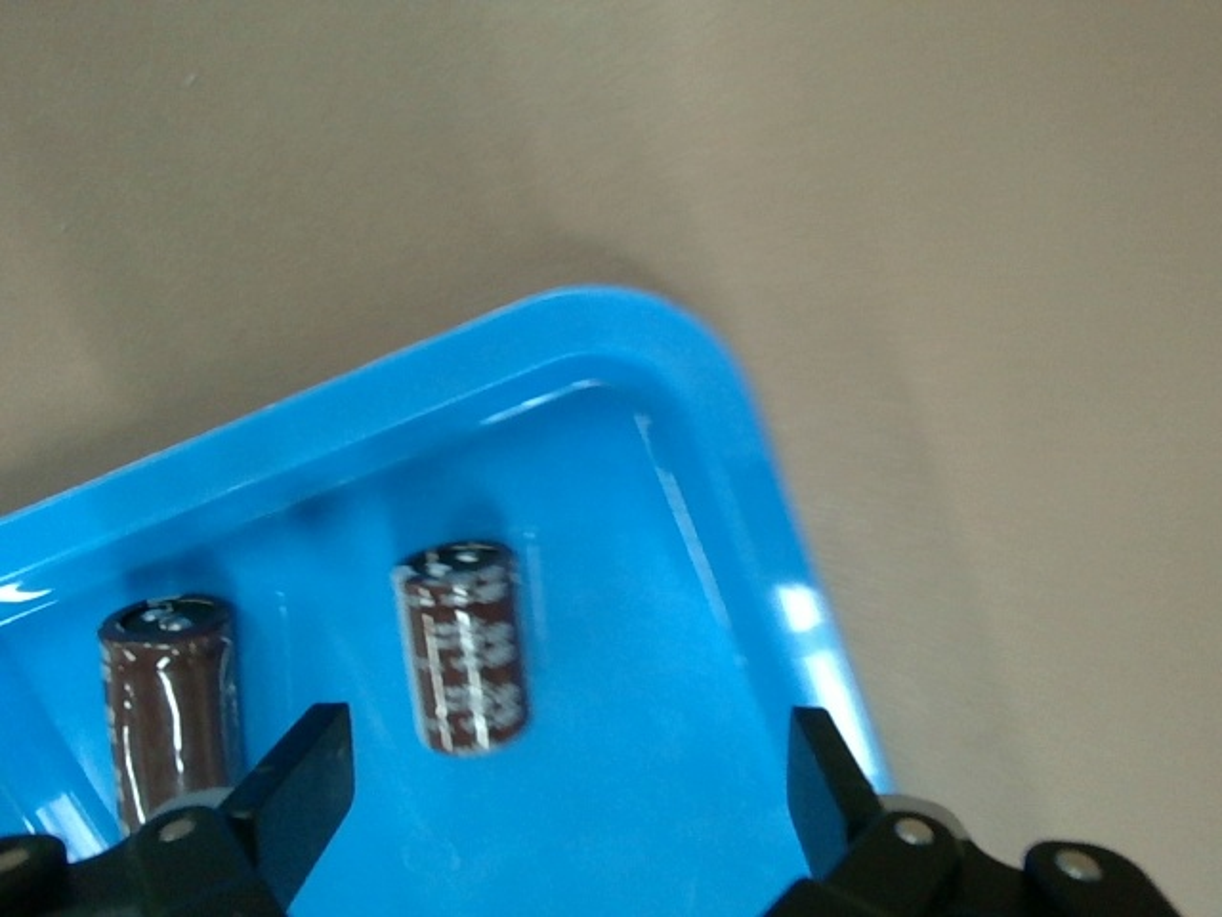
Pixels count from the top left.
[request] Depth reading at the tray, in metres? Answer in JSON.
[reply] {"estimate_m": 0.153}
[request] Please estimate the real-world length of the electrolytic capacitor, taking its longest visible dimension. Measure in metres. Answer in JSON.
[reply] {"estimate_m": 0.052}
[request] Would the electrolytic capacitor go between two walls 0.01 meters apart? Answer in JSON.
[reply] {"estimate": false}
